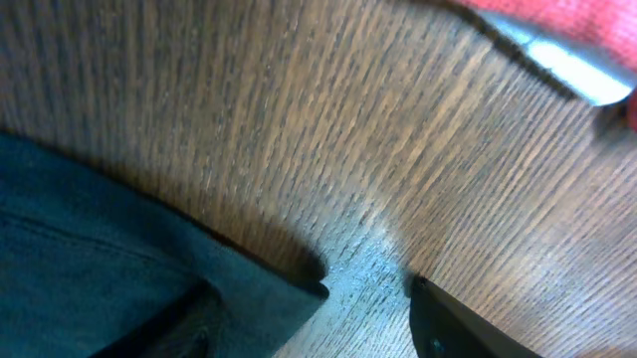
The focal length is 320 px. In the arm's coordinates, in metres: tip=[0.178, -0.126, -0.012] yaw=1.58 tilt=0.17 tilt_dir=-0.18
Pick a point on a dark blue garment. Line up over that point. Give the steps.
Dark blue garment: pixel (105, 257)
Going straight down, the gripper lands at: (314, 296)
Gap right in the image ≈ -0.056 m
Gap up in the image ≈ 0.018 m
Image right, in the arm's axes = (cos(yaw), sin(yaw)) = (cos(1.58), sin(1.58)) = (-0.009, 1.000)
Image up, in the arm's axes = (-sin(yaw), cos(yaw)) = (-1.000, -0.009)
Move = gap right × image right + gap up × image up = -0.056 × (-0.009, 1.000) + 0.018 × (-1.000, -0.009) = (-0.017, -0.056) m
Goal = tip + move = (0.178, -0.126) + (-0.017, -0.056) = (0.161, -0.182) m
Distance to move = √((-0.017)² + (-0.056)²) = 0.059 m
Lined up already (within 0.02 m)? 0.059 ≥ 0.02, so no
